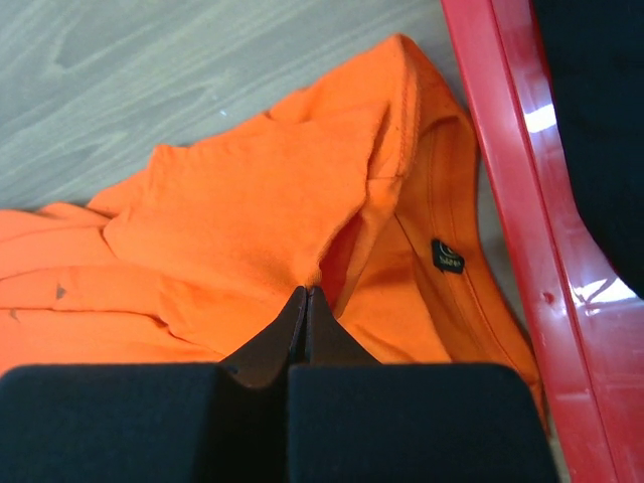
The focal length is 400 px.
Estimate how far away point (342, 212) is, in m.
0.18
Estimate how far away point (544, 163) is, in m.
0.18
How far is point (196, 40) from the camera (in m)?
0.25
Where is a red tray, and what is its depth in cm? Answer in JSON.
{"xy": [585, 316], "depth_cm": 18.7}
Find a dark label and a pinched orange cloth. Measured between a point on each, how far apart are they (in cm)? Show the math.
Dark label: pixel (448, 261), depth ≈ 20.3 cm
Pinched orange cloth: pixel (332, 191), depth ≈ 19.2 cm
Offset across the image ≈ 6.9 cm
Depth offset = 20.3 - 19.2 = 1.1 cm
Total distance = √(offset across the image² + depth offset²) = √(6.9² + 1.1²) = 7.0 cm
